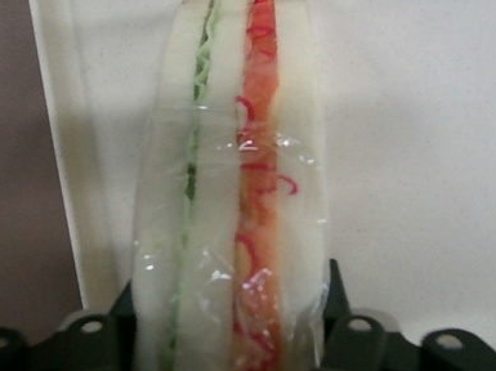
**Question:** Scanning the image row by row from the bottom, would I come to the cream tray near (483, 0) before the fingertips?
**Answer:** no

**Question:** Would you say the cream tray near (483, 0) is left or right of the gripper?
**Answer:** right

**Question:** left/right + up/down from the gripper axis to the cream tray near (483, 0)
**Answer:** right by 9.0 centimetres / up by 9.3 centimetres

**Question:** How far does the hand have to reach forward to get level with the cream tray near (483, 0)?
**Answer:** 4.2 centimetres

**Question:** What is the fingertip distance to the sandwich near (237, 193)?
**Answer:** 4.5 centimetres

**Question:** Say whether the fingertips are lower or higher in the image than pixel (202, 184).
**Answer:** lower

